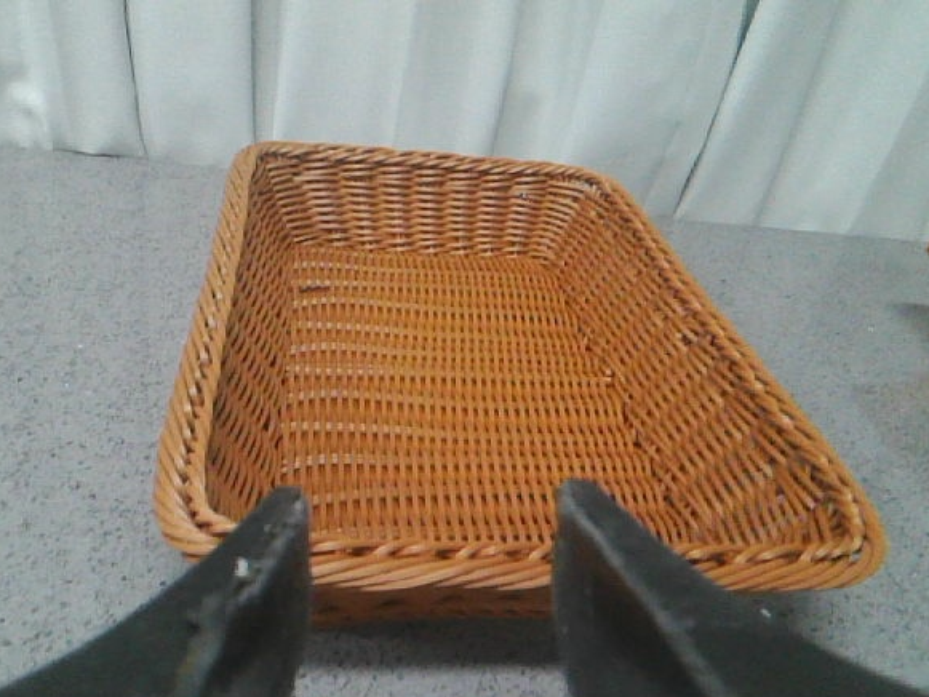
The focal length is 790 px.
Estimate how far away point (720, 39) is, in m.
0.58
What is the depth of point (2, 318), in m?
0.41
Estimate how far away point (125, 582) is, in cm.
28.8
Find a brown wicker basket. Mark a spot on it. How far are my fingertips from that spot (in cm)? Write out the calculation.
Where the fingertips would meet: pixel (428, 575), depth ≈ 11.6 cm
Brown wicker basket: pixel (435, 336), depth ≈ 43.5 cm
Forward = object depth - fingertip depth = 43.5 - 11.6 = 31.9 cm
Right of the fingertips ≈ 0.3 cm
Down from the fingertips ≈ -4.2 cm
Total distance = sqrt(forward^2 + right^2 + down^2) = sqrt(31.9^2 + 0.3^2 + (-4.2)^2) = 32.2 cm
